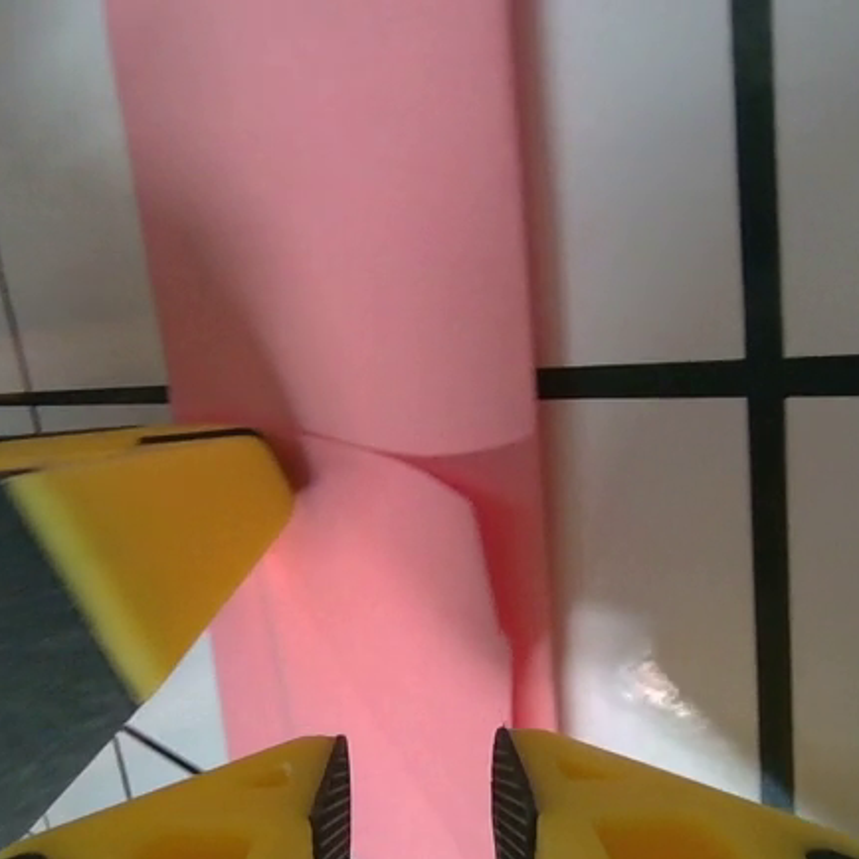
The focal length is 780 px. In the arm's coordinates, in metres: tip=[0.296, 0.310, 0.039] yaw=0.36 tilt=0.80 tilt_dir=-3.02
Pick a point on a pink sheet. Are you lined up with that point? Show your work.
Pink sheet: at (323, 143)
Going straight down, the gripper lands at: (550, 686)
Error right in the picture ≈ -0.040 m
Error up in the picture ≈ 0.075 m
Picture right, in the arm's axes = (cos(yaw), sin(yaw)) = (cos(0.36), sin(0.36)) = (0.936, 0.352)
Picture up, in the arm's axes = (-sin(yaw), cos(yaw)) = (-0.352, 0.936)
Move = error right * picture right + error up * picture up = -0.040 * (0.936, 0.352) + 0.075 * (-0.352, 0.936) = (-0.064, 0.056) m
Target = tip + move = (0.296, 0.310) + (-0.064, 0.056) = (0.232, 0.366) m
Distance to move = sqrt((-0.064)^2 + 0.056^2) = 0.085 m
Lined up (within 0.02 m)? 0.085 >= 0.02, so no
